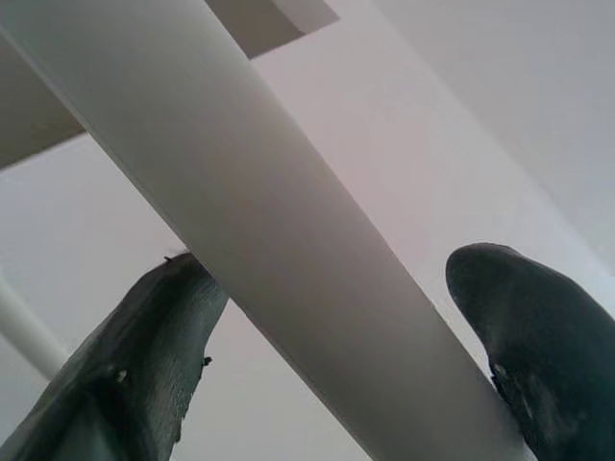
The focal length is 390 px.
The spot at pixel (x=378, y=377) has a depth from the camera of 6.7 cm.
The spot at pixel (x=465, y=420) is at a depth of 7.0 cm.
The range from the camera to the spot at pixel (x=301, y=244) is 6.9 cm.
The depth at the spot at pixel (x=433, y=145) is 80.5 cm.
Given the spot at pixel (x=391, y=62) and the spot at pixel (x=480, y=435), the farther one from the lens is the spot at pixel (x=391, y=62).
The depth at the spot at pixel (x=269, y=233) is 6.8 cm.
